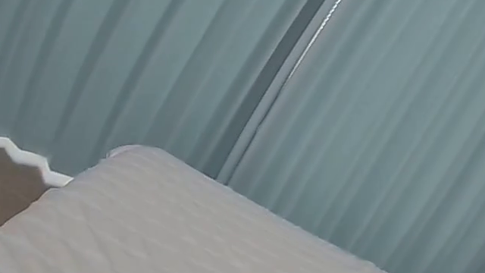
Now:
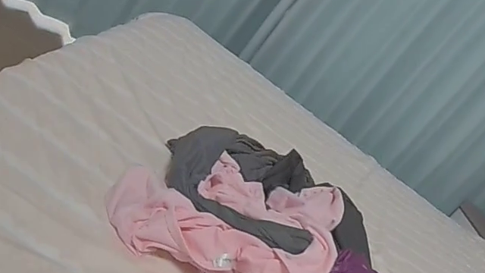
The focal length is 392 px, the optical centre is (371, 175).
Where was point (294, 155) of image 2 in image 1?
out of view
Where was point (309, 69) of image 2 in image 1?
[292, 178]
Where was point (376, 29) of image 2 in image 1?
[353, 128]
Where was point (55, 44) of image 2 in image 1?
[30, 187]
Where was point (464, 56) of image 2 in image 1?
[446, 139]
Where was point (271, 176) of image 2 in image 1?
out of view
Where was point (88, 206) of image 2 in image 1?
out of view
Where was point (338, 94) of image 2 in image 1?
[325, 198]
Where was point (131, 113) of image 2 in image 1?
out of view
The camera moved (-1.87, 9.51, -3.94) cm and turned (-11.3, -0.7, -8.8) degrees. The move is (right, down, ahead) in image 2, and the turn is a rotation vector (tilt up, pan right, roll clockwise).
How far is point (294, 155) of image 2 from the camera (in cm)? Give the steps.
Same point in image 1: out of view, so can't triangulate
Estimated depth ≈ 74.3 cm
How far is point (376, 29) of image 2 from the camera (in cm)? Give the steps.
Same point in image 1: (353, 128)
Lens distortion: too large to triangulate
Estimated depth ≈ 155.9 cm
